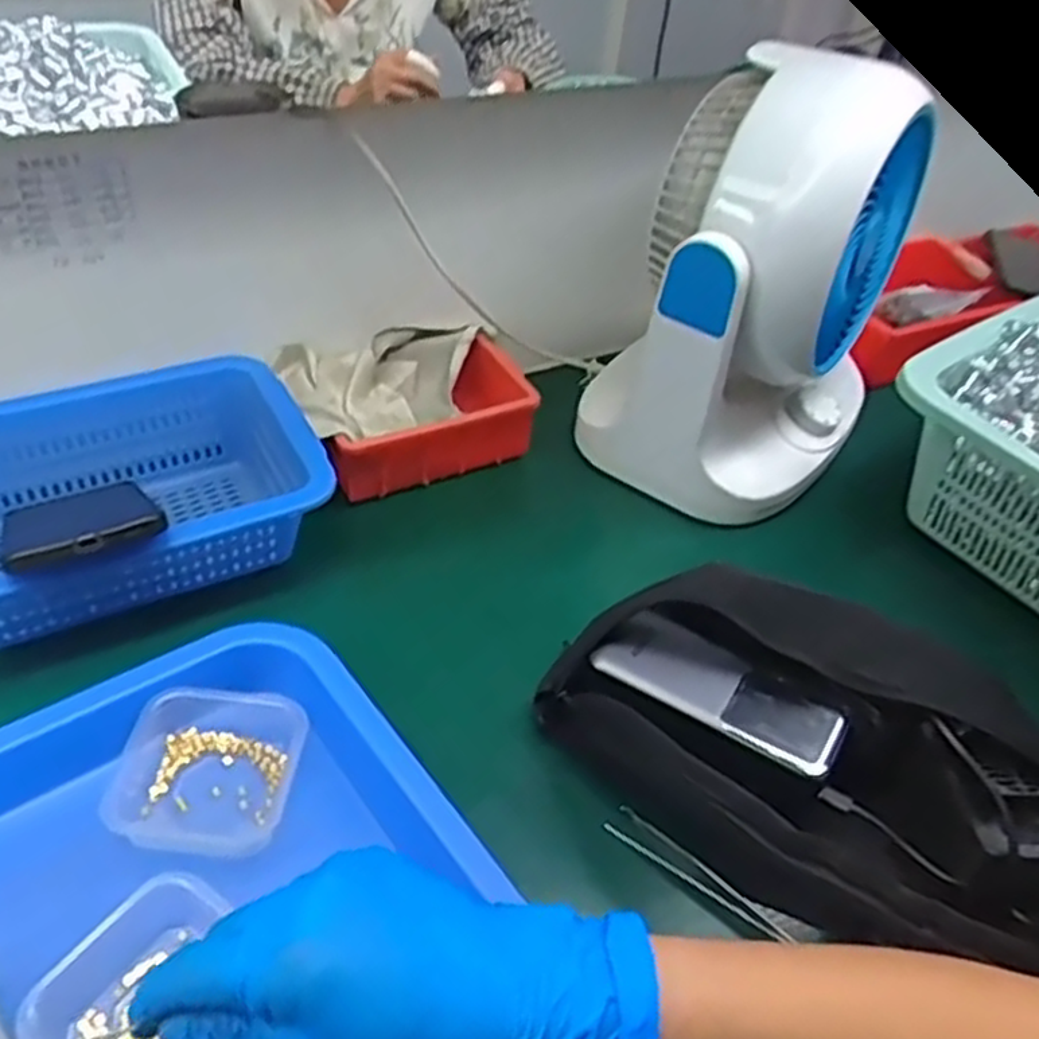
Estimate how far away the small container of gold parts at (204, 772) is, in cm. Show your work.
Edge pixels: (115, 772), (295, 772)
True size ≈ 8.7 cm
Size in pixels = 295 − 115 = 180 px
Focal length ≈ 920 px
Distance from the camera = focal length × true size / size in pixels = 920 × 8.7 / 180 = 44.5 cm
